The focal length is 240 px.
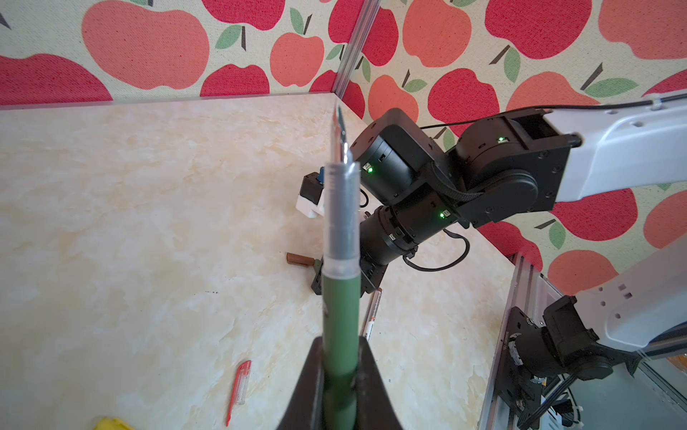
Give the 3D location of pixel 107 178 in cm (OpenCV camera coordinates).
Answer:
(-31.2, -4.0, 32.4)

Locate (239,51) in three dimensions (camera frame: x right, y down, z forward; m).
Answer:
(-0.224, -0.334, 0.539)

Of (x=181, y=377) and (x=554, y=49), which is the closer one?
(x=181, y=377)

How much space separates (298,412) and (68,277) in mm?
326

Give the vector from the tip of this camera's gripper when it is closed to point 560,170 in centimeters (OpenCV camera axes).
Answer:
(15.0, -7.6, 6.8)

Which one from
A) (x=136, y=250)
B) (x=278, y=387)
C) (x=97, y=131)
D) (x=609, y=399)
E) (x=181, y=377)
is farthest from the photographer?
(x=609, y=399)

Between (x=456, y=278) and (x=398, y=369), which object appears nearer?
(x=398, y=369)

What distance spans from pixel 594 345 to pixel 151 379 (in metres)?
0.520

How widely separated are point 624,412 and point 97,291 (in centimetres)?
86.0

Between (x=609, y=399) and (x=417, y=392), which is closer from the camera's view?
(x=417, y=392)

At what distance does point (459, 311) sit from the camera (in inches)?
17.39

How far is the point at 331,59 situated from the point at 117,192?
664mm

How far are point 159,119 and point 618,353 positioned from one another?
0.753 meters

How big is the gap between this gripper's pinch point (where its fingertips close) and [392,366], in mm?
287

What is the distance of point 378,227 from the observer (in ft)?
0.799

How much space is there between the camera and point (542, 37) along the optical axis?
504mm

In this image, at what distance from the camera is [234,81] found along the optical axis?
1.887ft

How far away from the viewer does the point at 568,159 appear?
0.160m

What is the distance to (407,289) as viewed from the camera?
1.384 feet

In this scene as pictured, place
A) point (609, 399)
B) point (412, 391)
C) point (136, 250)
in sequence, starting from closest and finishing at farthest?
point (136, 250), point (412, 391), point (609, 399)

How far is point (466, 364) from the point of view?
380 millimetres

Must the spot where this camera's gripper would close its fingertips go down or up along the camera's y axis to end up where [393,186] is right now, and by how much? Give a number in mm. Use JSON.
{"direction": "up", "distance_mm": 68}

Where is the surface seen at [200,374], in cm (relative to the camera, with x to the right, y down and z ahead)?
(-14.0, 15.6, 24.4)

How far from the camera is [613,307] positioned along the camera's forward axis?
303 millimetres

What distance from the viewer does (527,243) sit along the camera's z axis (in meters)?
0.645

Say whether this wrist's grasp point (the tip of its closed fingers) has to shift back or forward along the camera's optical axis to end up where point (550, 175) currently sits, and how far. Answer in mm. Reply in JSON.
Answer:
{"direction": "forward", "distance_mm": 71}

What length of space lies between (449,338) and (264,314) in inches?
11.82
